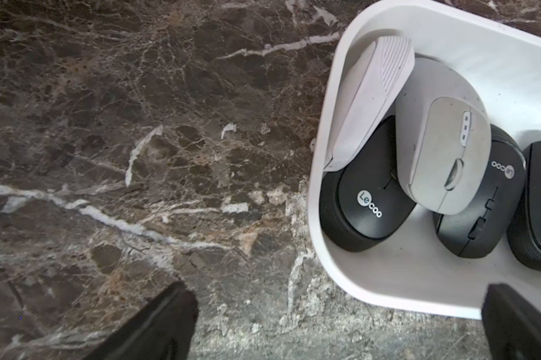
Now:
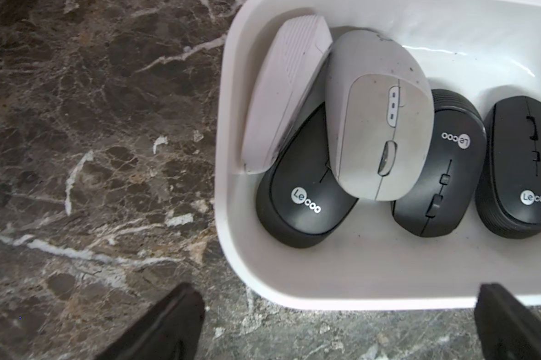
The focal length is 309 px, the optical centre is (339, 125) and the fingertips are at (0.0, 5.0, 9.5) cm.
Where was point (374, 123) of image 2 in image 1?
[448, 140]
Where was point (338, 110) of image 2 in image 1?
[417, 123]
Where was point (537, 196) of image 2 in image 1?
out of view
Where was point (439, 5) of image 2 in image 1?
[505, 48]
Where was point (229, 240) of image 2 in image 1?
[317, 225]
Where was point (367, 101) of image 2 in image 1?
[444, 120]
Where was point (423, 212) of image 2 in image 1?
[465, 232]
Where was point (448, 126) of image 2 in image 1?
[498, 156]
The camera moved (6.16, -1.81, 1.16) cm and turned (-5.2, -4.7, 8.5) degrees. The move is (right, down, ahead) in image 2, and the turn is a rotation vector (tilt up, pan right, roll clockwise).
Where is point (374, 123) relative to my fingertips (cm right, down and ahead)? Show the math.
Same point in image 1: (448, 140)
Lens distortion: small
Corrected for the turn = (448, 140) rotated by (5.2, 4.7, -8.5) degrees = (477, 93)
Disparity in x = 477 - 374 = 103 px
Pixels from centre = 477 - 339 = 138 px
Depth = (focal length * move right - pixels from centre * move ahead) / disparity = (309 * 6.16 - 138 * 1.16) / 103 = (1903.44 - 160.08) / 103 = 1743.36 / 103 = 16.9 cm
Right of the camera = (x - centre x) * depth / focal length = (374 - 339) * 16.9 / 309 = 1.9 cm
Down from the camera = (y - centre y) * depth / focal length = (123 - 125) * 16.9 / 309 = -0.1 cm
Offset = (right, down, depth) - fingertips = (1.9, -0.1, 16.9) - (0.0, 5.0, 9.5) = (1.9, -5.1, 7.4) cm
Would the fingertips close on that exact spot? no
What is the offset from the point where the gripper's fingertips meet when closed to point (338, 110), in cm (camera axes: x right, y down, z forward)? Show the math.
Same point in image 1: (417, 123)
Lens distortion: small
Corrected for the turn = (417, 123) rotated by (5.2, 4.7, -8.5) degrees = (442, 81)
Disparity in x = 442 - 338 = 104 px
Pixels from centre = 442 - 339 = 103 px
Depth = (focal length * move right - pixels from centre * move ahead) / disparity = (309 * 6.16 - 103 * 1.16) / 104 = (1903.44 - 119.48) / 104 = 1783.96 / 104 = 17.2 cm
Right of the camera = (x - centre x) * depth / focal length = (338 - 339) * 17.2 / 309 = -0.1 cm
Down from the camera = (y - centre y) * depth / focal length = (110 - 125) * 17.2 / 309 = -0.8 cm
Offset = (right, down, depth) - fingertips = (-0.1, -0.8, 17.2) - (0.0, 5.0, 9.5) = (-0.1, -5.8, 7.7) cm
Would the fingertips close on that exact spot? no
